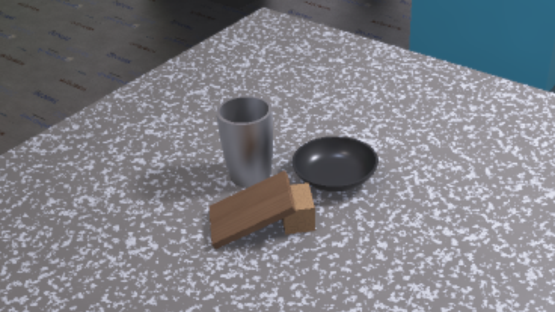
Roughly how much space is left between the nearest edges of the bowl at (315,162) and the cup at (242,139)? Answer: ~0.022 m.
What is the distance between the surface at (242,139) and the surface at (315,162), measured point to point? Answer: ~0.107 m.
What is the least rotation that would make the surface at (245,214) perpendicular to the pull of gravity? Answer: ~23 degrees.
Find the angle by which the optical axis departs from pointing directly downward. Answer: ~55 degrees.
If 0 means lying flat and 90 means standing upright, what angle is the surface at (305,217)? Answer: ~89 degrees.
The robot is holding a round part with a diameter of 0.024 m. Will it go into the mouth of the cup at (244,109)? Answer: Yep.
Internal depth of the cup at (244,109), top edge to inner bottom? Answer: ~0.083 m.
